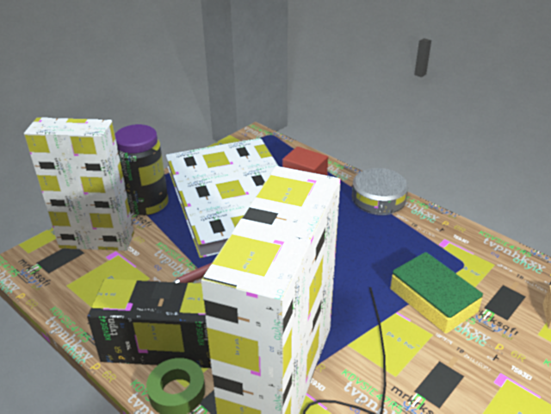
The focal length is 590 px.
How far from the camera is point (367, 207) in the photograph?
0.881m

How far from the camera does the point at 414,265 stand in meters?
0.750

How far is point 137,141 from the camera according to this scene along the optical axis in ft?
2.697

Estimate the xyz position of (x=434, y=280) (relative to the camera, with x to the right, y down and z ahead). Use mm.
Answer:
(198, 92, 727)

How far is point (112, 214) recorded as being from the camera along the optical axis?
0.790 metres

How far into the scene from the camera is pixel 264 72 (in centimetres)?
259.4

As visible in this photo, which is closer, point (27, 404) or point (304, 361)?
point (304, 361)

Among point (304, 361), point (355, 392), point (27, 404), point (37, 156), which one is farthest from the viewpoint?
point (27, 404)

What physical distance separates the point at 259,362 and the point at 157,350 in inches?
7.63

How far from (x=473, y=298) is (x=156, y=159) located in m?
0.469

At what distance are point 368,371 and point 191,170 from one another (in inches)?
17.49

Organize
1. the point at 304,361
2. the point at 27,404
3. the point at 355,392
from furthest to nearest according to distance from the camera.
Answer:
the point at 27,404 → the point at 355,392 → the point at 304,361

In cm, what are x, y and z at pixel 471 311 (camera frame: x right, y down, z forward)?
(24.0, 12.8, 71.2)

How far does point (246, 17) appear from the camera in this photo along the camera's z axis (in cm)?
237.4

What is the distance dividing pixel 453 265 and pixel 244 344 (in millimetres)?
406

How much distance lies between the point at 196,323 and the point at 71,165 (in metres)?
0.276

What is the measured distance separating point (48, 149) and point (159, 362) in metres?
0.295

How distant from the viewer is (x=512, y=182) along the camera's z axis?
2484 mm

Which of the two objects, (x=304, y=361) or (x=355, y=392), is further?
(x=355, y=392)

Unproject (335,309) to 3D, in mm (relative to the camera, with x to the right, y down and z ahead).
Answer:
(75, 128, 735)

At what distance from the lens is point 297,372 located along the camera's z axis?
22.17 inches

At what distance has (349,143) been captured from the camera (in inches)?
108.18
